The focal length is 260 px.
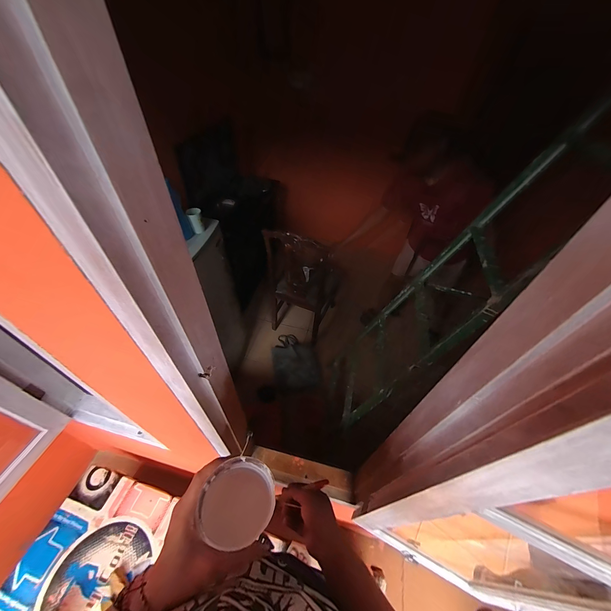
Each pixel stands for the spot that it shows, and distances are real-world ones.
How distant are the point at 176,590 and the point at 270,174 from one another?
89.97 inches

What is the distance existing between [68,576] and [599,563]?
1.58 m

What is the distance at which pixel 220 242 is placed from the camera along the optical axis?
1341 millimetres

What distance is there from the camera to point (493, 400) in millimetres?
286

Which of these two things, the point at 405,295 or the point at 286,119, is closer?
the point at 405,295

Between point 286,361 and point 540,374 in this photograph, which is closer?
point 540,374

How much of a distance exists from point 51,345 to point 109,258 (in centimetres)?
73.9

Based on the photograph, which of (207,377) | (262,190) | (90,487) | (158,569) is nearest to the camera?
(158,569)

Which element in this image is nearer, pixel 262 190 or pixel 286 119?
pixel 286 119

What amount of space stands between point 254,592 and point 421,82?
6.209 feet

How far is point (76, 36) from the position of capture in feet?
0.57

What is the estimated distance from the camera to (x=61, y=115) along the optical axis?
0.18 metres

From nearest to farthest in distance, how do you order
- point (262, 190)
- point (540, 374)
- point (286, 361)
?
point (540, 374) → point (286, 361) → point (262, 190)

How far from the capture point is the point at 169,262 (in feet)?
1.00

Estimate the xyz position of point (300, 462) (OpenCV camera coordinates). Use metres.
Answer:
(-0.016, 0.557, 0.920)

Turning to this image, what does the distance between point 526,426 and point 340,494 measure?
0.83 metres

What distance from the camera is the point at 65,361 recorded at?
784 mm

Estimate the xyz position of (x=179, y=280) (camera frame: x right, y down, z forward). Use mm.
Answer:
(-158, -32, 328)

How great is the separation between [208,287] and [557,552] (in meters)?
1.31

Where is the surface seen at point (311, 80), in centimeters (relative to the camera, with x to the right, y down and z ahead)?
(3.8, -144.2, 166.3)

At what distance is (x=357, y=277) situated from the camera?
2117mm

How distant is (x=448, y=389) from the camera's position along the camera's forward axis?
374mm

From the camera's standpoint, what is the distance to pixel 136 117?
230 millimetres
